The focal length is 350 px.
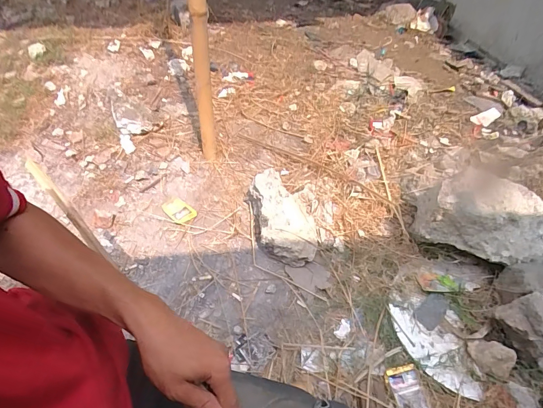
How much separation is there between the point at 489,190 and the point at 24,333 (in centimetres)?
95.4

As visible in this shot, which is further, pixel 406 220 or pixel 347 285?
pixel 406 220

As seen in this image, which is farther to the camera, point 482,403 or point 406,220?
point 406,220

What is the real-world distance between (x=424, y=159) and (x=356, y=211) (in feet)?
1.15

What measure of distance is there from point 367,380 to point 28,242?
2.304 ft

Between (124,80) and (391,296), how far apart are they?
127.4cm

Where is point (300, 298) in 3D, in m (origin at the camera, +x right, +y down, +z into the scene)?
(0.077, 0.250, 0.898)

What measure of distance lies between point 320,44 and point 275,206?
1.16 metres

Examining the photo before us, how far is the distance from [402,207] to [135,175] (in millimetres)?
867

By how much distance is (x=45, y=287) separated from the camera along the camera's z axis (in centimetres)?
37.8

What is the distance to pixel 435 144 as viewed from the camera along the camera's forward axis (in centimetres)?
133.0

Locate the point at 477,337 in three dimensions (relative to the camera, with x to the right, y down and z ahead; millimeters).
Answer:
(488, 316, 793)

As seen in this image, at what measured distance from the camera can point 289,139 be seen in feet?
4.30

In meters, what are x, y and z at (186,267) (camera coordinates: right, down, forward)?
(-0.230, 0.173, 0.935)

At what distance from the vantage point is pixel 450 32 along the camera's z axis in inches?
77.69

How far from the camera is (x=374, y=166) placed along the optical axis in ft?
3.98

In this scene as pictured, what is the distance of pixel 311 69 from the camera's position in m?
1.57

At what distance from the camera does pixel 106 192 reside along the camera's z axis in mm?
1066

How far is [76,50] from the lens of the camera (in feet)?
4.82

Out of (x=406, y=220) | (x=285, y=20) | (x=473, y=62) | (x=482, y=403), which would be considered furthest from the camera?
(x=285, y=20)

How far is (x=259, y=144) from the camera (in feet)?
4.17

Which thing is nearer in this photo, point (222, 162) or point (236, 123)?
point (222, 162)

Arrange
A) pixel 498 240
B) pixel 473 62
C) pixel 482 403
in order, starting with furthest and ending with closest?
pixel 473 62 > pixel 498 240 > pixel 482 403
